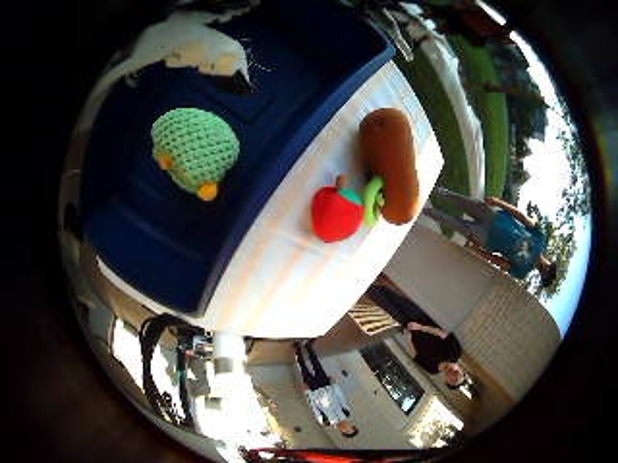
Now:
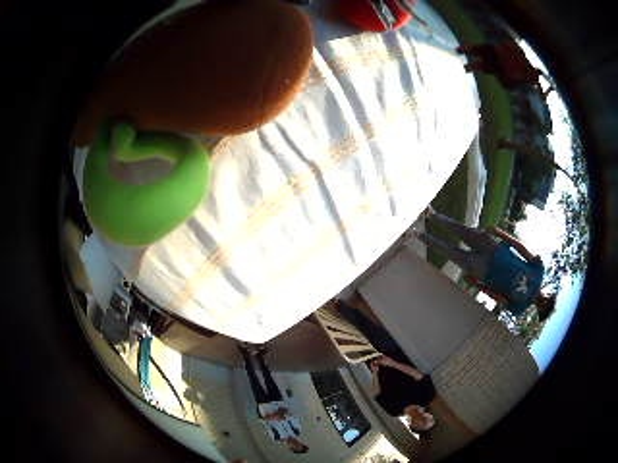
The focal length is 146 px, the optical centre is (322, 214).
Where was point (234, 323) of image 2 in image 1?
[312, 328]
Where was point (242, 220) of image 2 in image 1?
[312, 301]
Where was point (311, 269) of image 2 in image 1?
[339, 302]
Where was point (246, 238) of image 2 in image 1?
[315, 304]
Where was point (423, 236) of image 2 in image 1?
[431, 211]
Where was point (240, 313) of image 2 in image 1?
[314, 324]
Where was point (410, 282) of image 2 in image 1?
[425, 254]
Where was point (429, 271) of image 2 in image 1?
[441, 240]
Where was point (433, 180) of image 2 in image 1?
[395, 243]
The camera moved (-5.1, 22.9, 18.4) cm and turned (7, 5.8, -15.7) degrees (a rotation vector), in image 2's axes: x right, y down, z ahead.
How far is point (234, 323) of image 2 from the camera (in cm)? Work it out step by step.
Same point in image 1: (312, 328)
Lens distortion: too large to triangulate
Depth ≈ 14.8 cm
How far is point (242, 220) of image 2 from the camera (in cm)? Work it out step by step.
Same point in image 1: (312, 301)
Lens distortion: too large to triangulate
Depth ≈ 11.1 cm
